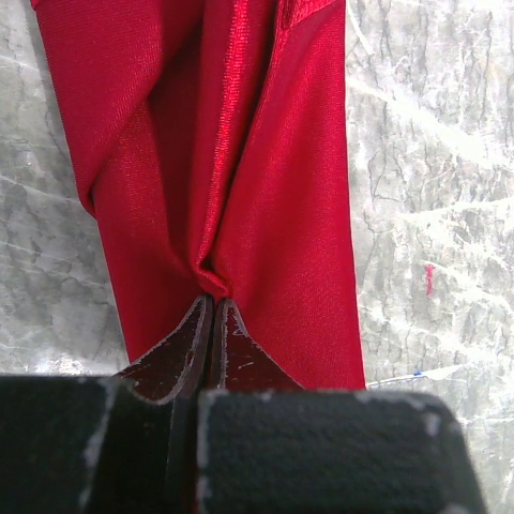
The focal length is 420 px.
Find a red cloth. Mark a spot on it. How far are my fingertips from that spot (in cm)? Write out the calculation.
Where the fingertips would meet: at (218, 309), depth ≈ 14.9 cm
Red cloth: at (201, 107), depth ≈ 13.1 cm
Forward = object depth − fingertip depth = 13.1 − 14.9 = -1.8 cm
Right of the fingertips ≈ -0.4 cm
Down from the fingertips ≈ -6.5 cm
Total distance = √(forward² + right² + down²) = √((-1.8)² + (-0.4)² + (-6.5)²) = 6.8 cm
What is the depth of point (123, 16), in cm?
12.0
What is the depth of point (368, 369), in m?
0.187
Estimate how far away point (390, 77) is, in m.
0.156
